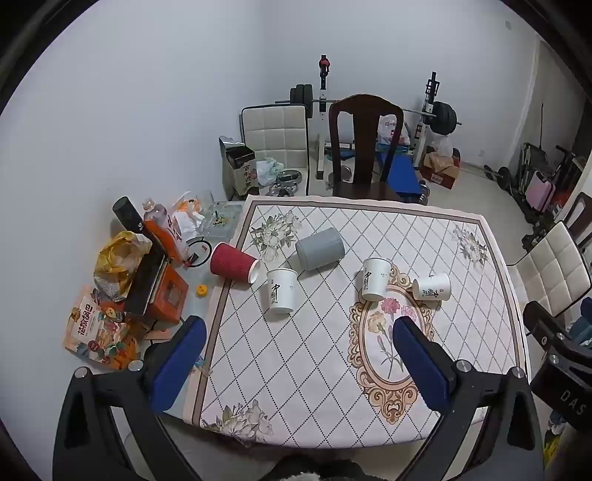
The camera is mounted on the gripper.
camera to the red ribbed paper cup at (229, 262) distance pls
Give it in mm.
516 mm
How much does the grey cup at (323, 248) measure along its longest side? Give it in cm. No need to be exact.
11 cm
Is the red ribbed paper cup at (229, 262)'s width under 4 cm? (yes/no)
no
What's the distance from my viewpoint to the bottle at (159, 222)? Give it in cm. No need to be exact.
48 cm
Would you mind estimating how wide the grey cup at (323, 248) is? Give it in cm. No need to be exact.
8 cm
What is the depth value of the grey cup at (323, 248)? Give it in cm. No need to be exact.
52 cm
